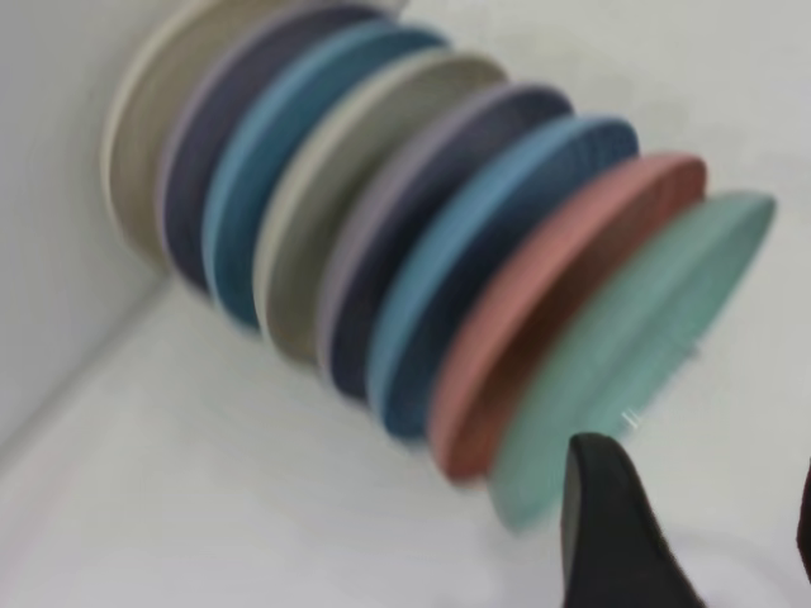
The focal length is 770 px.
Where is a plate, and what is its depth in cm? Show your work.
Position in the image: (423, 176)
Opposite edges: (319, 357), (515, 84)
Span in the image = sqrt((515 - 319)^2 + (357 - 84)^2) = 336 px
Physical span: about 14.8 cm
Depth = focal length * physical span / span in the image = 770 * 14.8 / 336 = 33.9 cm
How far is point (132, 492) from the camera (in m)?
0.54
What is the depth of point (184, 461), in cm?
54.0
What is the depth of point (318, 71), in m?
0.34
